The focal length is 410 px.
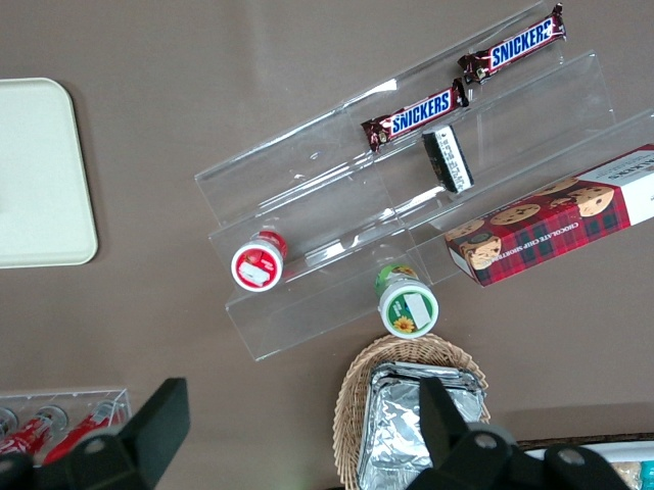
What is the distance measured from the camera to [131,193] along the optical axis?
56.7cm

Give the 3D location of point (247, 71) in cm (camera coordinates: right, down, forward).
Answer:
(-11.2, -22.3, 53.2)

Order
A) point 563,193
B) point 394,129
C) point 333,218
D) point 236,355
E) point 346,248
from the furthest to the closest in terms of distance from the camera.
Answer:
point 236,355 → point 333,218 → point 346,248 → point 394,129 → point 563,193

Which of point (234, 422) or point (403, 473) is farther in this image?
point (234, 422)

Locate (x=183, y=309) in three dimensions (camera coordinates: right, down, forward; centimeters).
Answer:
(-22.5, 10.2, 61.0)

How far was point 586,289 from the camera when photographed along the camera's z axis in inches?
23.83

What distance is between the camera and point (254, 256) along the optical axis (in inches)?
15.81

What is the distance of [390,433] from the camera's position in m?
0.565

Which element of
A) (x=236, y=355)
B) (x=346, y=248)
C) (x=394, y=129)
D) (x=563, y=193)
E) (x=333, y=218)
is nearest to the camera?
(x=563, y=193)

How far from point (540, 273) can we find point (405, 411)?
28.1cm

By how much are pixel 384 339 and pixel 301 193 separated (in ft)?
0.818

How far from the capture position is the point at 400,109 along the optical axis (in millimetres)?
503

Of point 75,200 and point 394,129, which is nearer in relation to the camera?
point 394,129

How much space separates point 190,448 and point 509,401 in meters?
0.519

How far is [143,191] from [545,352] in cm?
64.2

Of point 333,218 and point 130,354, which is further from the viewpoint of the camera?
point 130,354

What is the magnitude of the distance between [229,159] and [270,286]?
8.63 inches

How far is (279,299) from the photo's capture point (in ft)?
1.801

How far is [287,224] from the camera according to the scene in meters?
0.570

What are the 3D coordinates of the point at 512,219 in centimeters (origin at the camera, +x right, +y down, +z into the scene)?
(17.7, -2.2, 40.3)

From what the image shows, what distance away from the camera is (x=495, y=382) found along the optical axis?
0.640m

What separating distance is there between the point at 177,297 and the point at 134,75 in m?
0.311

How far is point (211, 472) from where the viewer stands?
0.670 m
